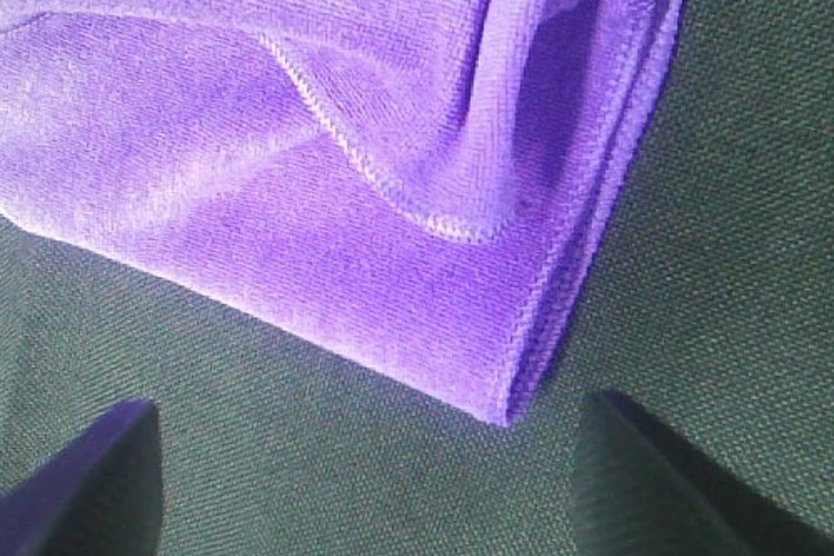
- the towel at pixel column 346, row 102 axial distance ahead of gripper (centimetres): 11.8
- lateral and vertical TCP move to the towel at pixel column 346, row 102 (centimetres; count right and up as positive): -0.2, 2.8
